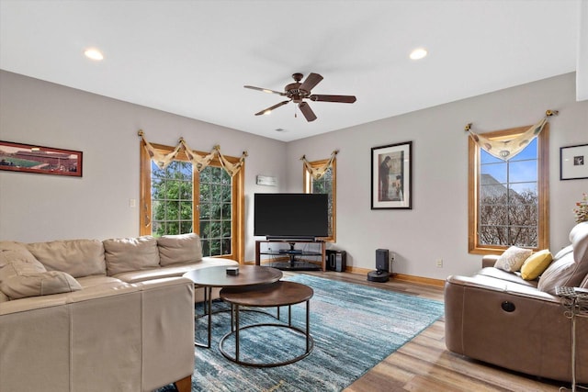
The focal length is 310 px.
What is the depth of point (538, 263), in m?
2.801
